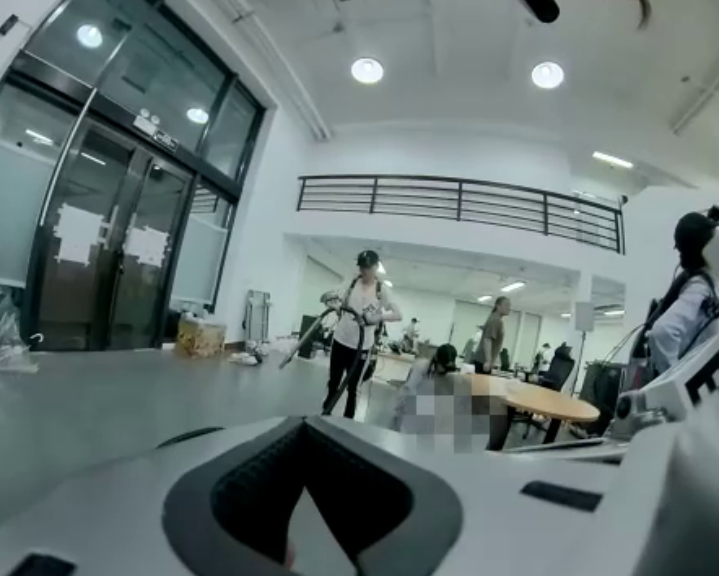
> Of the spot at pixel (x=119, y=145) and the spot at pixel (x=472, y=189), which has the smaller depth?
the spot at pixel (x=119, y=145)
> Is the spot at pixel (x=384, y=145) farther from the camera than the spot at pixel (x=93, y=202), or is it the other way around?
the spot at pixel (x=384, y=145)
> Let me know the depth of the spot at pixel (x=428, y=173). Use feet. A rough figure will do.
15 ft
> If you measured straight from the spot at pixel (x=256, y=119) to the spot at pixel (x=422, y=251) with a ruler, what would you get in feet? A rough figure will do.
13 ft
> Based on this photo, what's the distance between the spot at pixel (x=93, y=202) and the spot at pixel (x=428, y=173) in feet? A rough figure will do.
17 ft
> Tell me how far it is between the spot at pixel (x=472, y=189) and the spot at pixel (x=384, y=145). Use feet. A rough figure will do.
6 ft
> Report the depth value at the spot at pixel (x=256, y=119). Use feet. A rough figure will do.
12 ft
